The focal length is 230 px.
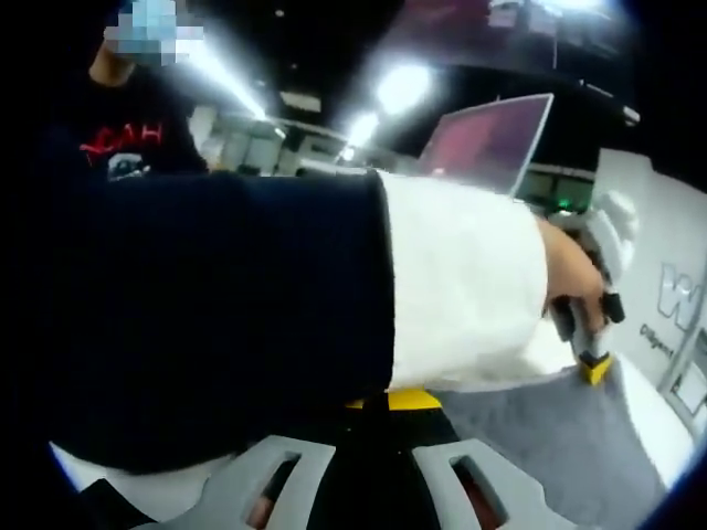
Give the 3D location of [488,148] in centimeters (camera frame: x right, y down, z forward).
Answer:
(19.5, -20.2, 30.0)

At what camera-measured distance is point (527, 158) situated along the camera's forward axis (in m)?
0.23

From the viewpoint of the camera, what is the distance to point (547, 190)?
8.394 ft

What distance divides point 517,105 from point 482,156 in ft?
0.40

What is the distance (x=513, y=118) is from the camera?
25.6 cm

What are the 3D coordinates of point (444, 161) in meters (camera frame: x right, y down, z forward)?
(0.156, -0.228, 0.417)

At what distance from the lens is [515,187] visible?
242 mm

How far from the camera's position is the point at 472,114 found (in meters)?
0.36

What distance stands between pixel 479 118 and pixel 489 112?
0.03 metres

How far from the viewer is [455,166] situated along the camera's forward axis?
14.77 inches

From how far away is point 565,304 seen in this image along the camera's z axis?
0.574ft

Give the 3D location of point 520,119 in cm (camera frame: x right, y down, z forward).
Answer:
(23.3, -23.6, 24.1)

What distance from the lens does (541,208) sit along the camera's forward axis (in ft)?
8.76

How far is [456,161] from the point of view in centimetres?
37.6
